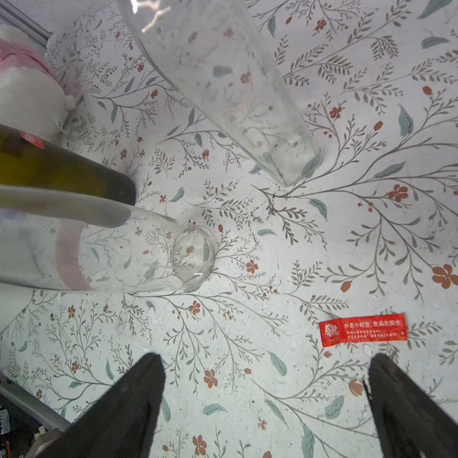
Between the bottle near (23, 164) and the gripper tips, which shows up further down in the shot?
The gripper tips.
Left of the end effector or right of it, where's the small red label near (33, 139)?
Left.
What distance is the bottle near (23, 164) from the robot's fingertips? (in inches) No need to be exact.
13 in.
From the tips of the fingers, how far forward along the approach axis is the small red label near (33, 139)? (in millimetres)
233 mm.
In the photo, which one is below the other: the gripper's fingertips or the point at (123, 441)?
The point at (123, 441).
